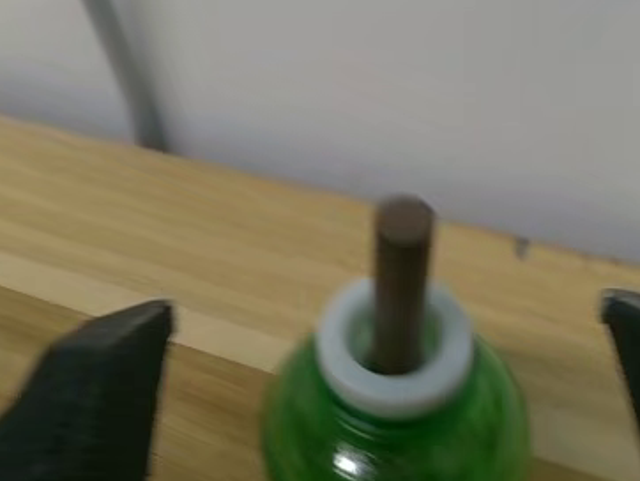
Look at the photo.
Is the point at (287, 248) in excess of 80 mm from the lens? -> yep
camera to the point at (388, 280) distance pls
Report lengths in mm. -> approx. 76 mm
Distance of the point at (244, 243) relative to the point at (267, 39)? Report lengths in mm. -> approx. 53 mm
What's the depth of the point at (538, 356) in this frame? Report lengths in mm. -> approx. 138 mm
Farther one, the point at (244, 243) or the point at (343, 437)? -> the point at (244, 243)
